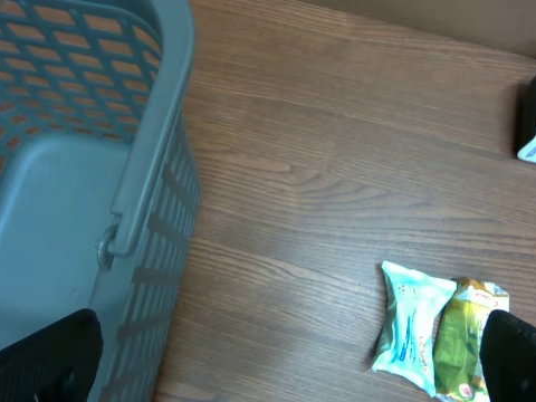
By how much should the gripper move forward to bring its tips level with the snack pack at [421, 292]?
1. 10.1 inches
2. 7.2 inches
1.
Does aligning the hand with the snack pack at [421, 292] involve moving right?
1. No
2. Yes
2.
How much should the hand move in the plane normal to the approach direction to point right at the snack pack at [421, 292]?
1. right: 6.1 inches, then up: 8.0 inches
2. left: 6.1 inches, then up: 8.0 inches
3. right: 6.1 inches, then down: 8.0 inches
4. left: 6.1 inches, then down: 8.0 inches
3.
